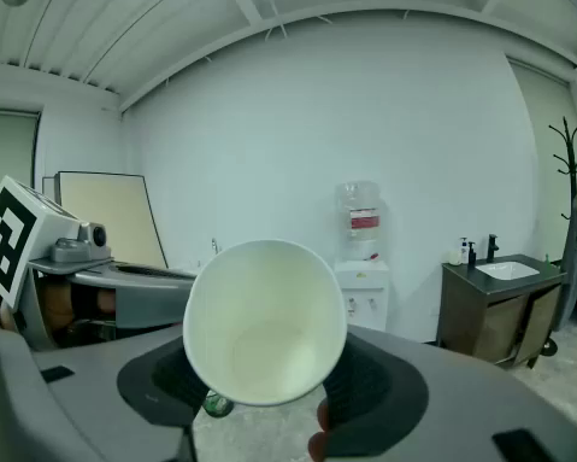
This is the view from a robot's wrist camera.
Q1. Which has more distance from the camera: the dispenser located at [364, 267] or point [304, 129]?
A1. point [304, 129]

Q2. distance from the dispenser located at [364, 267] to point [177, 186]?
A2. 168.4 cm

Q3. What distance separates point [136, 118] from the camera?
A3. 157.4 cm

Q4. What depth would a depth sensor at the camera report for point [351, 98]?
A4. 107.1 cm

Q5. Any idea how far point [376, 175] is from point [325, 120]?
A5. 50.4 cm

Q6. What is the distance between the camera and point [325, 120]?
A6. 113.6 cm

